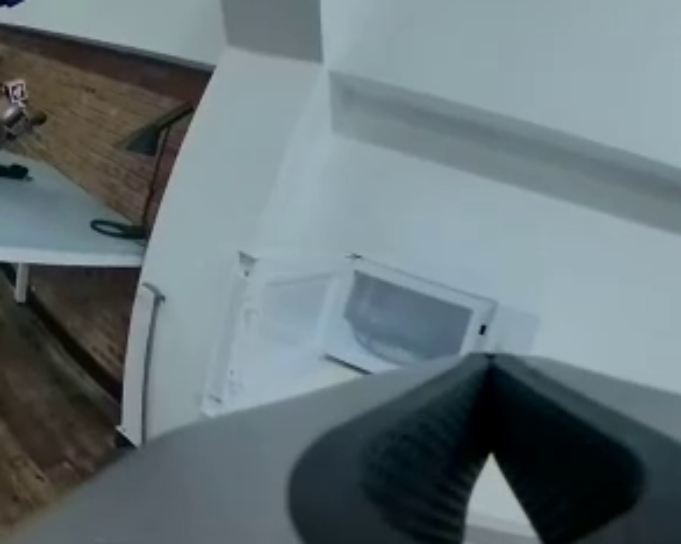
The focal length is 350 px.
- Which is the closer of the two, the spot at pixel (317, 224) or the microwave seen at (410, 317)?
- the microwave seen at (410, 317)
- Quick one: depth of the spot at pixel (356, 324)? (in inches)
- about 35.2 inches
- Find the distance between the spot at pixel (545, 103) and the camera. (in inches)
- about 28.9 inches
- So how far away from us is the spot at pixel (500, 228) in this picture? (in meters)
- about 0.952 meters
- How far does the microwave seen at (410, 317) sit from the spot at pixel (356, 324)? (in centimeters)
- about 13.4 centimeters
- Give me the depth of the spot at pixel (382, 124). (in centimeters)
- about 108.4 centimeters
